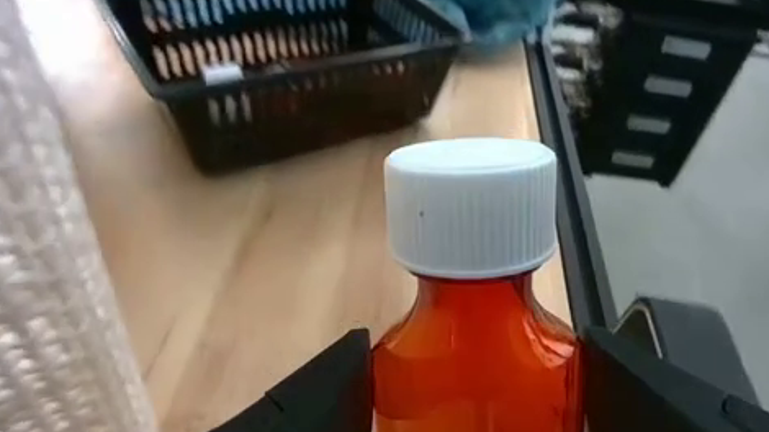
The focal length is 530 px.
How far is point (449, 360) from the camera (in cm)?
9.4
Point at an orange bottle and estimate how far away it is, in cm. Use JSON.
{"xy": [478, 414], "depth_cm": 9.4}
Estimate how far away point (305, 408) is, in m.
0.070
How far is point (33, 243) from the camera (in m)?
0.089
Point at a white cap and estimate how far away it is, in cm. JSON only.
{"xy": [470, 202], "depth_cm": 8.7}
